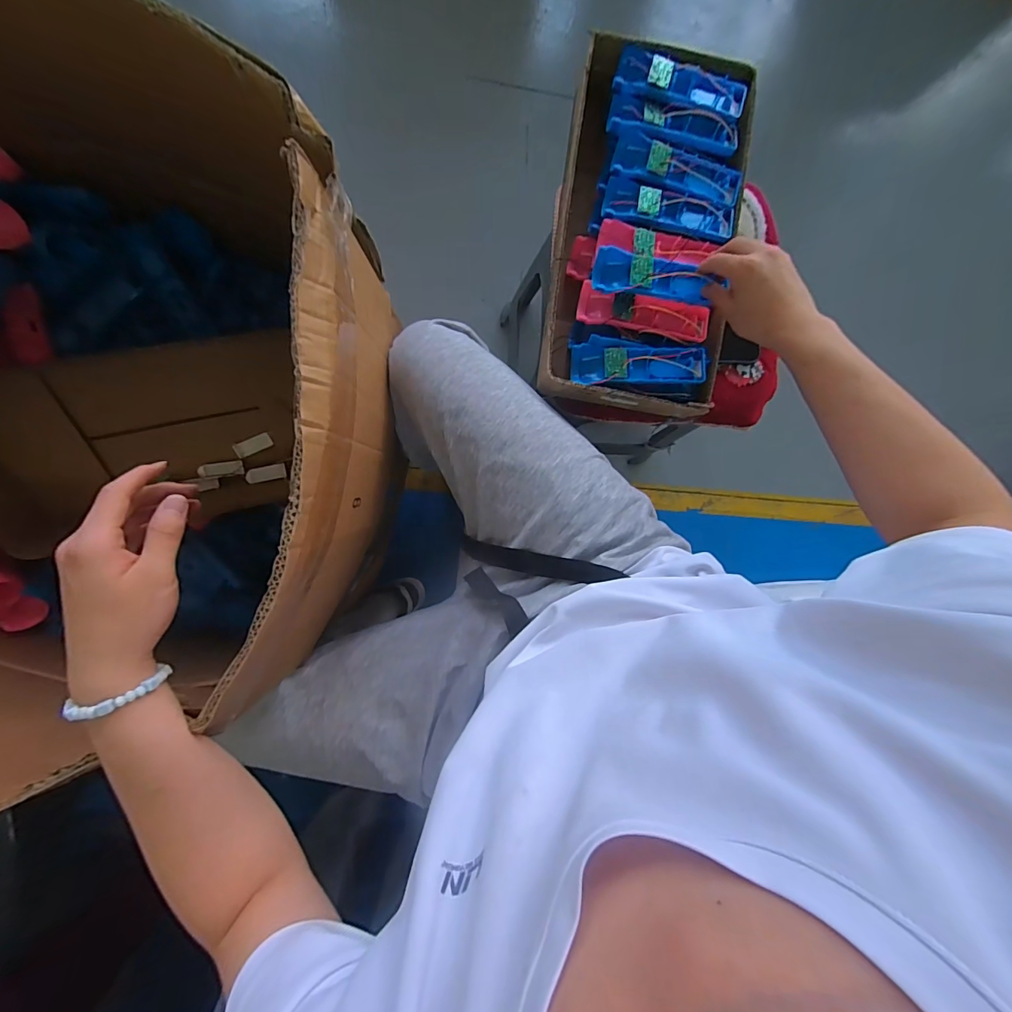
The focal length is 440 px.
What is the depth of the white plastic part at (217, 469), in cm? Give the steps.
Edges: (196, 472), (243, 466)
Real span ≈ 7.3 cm
Span in the image = √((243 − 196)² + (472 − 466)²) = 47 px
Depth = focal length × real span / span in the image = 440 × 7.3 / 47 = 68.3 cm
